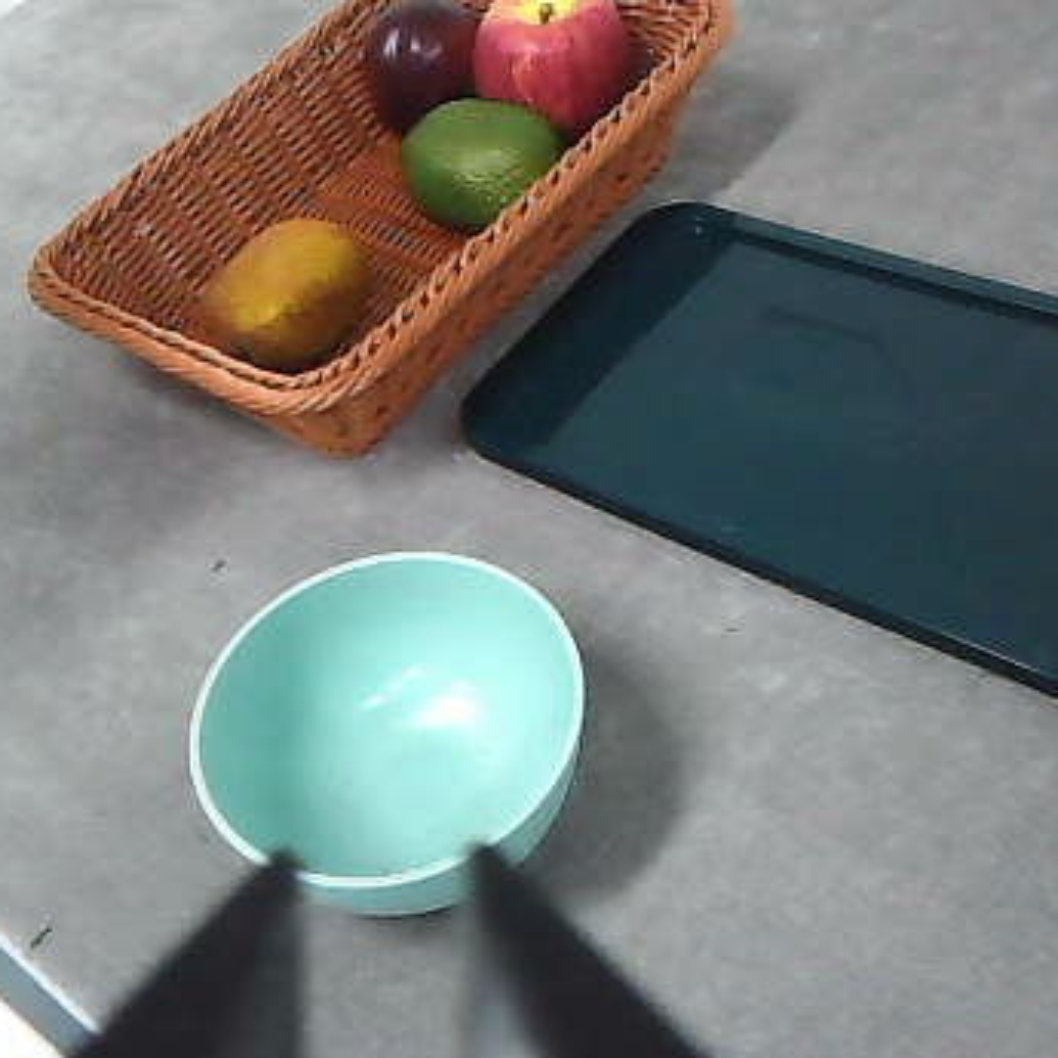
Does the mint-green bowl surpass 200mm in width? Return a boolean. False
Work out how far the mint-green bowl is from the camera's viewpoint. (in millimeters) Approx. 451mm
